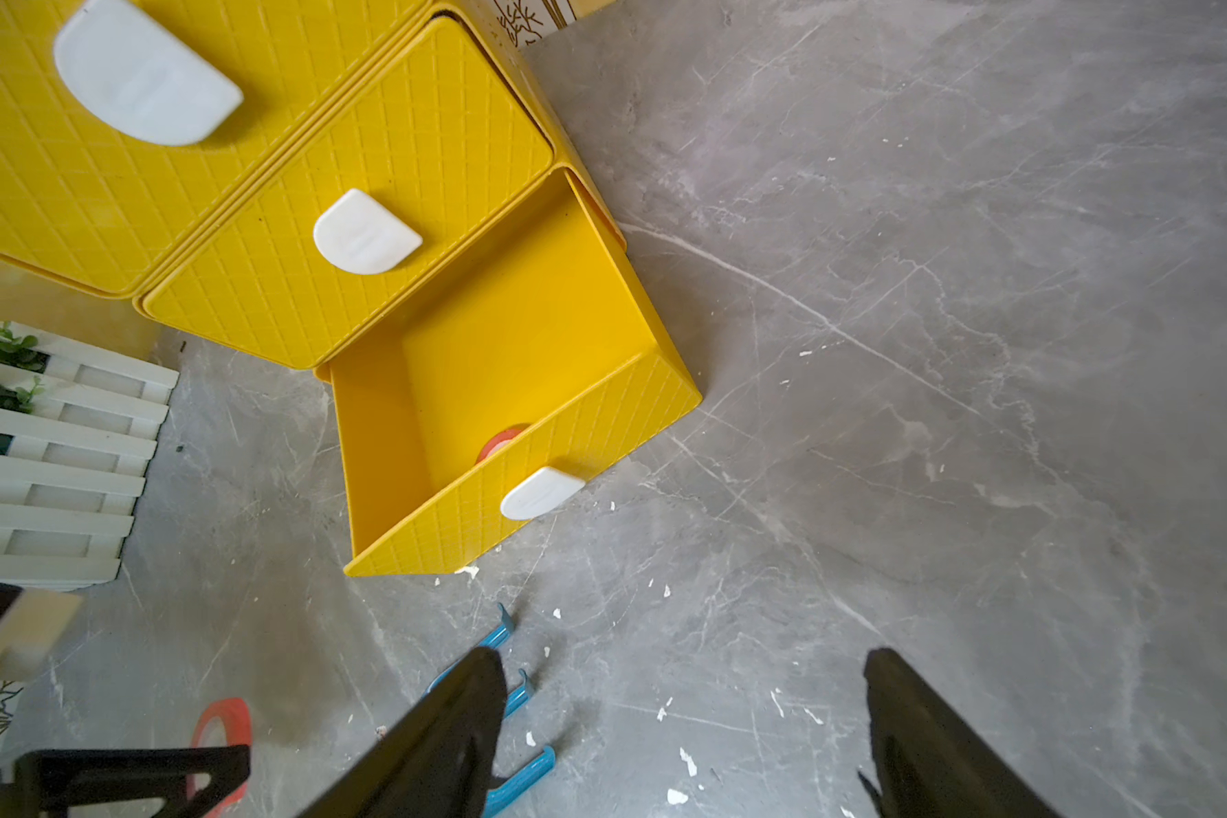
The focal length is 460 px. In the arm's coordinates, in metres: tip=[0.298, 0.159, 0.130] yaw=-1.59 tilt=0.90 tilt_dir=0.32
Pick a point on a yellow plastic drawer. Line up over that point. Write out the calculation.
Yellow plastic drawer: pixel (437, 143)
Spot straight below the gripper: (785, 636)
Offset right in the image ≈ -0.119 m
Offset up in the image ≈ 0.190 m
Image right, in the arm's axes = (cos(yaw), sin(yaw)) = (cos(-1.59), sin(-1.59)) = (-0.019, -1.000)
Image up, in the arm's axes = (-sin(yaw), cos(yaw)) = (1.000, -0.019)
Move = offset right · image right + offset up · image up = -0.119 · (-0.019, -1.000) + 0.190 · (1.000, -0.019) = (0.192, 0.115) m
New position = tip + move = (0.298, 0.159) + (0.192, 0.115) = (0.490, 0.274) m
Distance to move = √(0.192² + 0.115²) = 0.224 m
Already lined up (within 0.02 m)? 0.224 ≥ 0.02, so no
